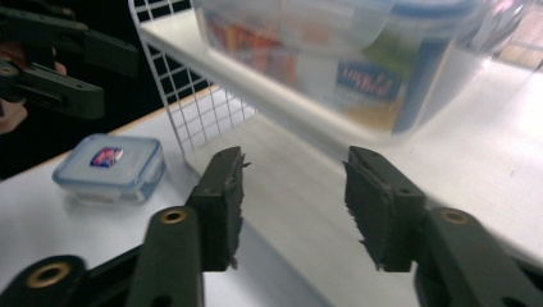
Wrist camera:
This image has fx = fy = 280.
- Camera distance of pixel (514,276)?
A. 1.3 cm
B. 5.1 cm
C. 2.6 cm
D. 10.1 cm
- B
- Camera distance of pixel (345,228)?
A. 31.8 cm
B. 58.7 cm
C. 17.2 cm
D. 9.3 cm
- A
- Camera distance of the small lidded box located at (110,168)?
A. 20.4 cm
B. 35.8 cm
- B
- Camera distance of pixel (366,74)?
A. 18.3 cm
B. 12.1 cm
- B
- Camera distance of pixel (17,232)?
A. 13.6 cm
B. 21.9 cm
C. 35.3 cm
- C
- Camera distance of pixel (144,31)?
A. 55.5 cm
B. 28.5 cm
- B
